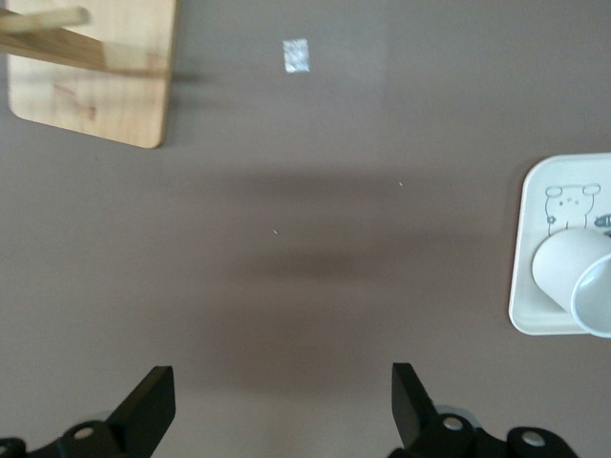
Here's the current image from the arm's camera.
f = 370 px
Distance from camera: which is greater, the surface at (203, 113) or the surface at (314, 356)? the surface at (314, 356)
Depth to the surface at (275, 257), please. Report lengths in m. around 0.442 meters
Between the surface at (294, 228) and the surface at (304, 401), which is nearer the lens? the surface at (294, 228)
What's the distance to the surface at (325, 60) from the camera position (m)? around 0.374 meters
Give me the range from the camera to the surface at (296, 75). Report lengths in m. around 0.379 meters
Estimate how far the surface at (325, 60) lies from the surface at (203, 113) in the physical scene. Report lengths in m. around 0.138 meters
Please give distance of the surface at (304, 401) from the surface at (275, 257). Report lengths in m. around 0.215 meters
